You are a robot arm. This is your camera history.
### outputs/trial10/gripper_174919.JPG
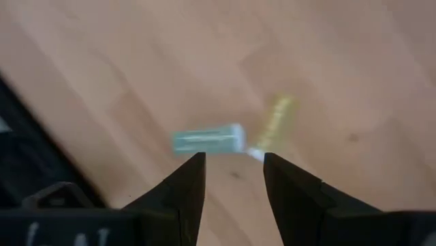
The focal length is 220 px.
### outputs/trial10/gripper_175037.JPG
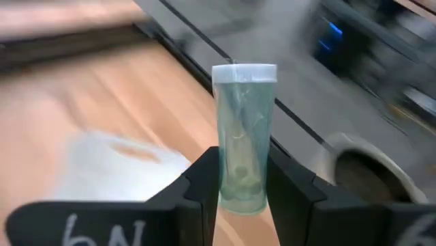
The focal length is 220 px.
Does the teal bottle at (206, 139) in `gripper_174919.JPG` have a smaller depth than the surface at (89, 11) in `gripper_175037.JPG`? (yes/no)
yes
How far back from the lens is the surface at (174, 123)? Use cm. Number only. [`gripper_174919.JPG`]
21.6
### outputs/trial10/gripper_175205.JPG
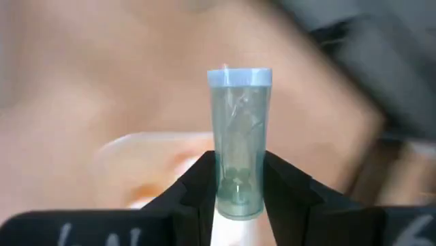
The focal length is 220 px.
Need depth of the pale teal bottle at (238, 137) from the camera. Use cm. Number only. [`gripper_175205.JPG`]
8.7
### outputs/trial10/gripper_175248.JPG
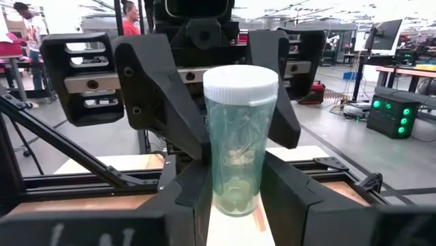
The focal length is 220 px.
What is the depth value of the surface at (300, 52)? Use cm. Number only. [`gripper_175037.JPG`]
276.9
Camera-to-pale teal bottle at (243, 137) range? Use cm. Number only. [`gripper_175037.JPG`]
8.7
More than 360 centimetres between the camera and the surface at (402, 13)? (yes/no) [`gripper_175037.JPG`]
no
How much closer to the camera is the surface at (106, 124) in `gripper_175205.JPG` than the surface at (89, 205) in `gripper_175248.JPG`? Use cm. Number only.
18.4
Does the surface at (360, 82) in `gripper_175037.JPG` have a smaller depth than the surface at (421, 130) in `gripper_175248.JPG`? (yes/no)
yes
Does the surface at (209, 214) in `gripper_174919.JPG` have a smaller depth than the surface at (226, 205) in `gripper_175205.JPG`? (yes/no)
no
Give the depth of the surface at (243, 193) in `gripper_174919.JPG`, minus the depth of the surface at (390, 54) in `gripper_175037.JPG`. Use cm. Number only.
-202.4
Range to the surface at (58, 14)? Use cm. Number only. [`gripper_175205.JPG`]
24.3
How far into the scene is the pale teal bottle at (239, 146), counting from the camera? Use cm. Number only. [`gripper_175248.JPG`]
8.6
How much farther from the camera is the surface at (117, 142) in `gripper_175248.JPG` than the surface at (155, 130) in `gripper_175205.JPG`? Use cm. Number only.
230.4
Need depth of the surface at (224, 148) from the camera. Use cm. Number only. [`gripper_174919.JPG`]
19.8
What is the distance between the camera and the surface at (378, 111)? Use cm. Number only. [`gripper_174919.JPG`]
21.5
